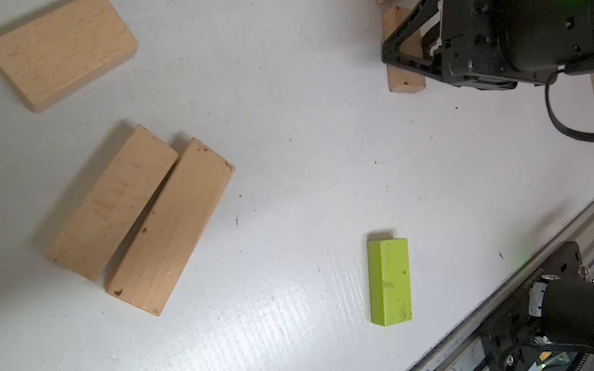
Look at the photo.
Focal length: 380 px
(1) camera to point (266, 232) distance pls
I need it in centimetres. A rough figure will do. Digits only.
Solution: 24
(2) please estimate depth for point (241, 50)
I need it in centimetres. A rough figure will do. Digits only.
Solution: 24
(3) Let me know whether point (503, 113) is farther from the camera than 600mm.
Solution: No.
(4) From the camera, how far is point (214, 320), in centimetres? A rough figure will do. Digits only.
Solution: 21
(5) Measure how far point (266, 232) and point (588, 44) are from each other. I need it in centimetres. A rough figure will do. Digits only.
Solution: 20
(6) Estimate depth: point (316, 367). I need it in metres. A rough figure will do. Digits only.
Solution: 0.25
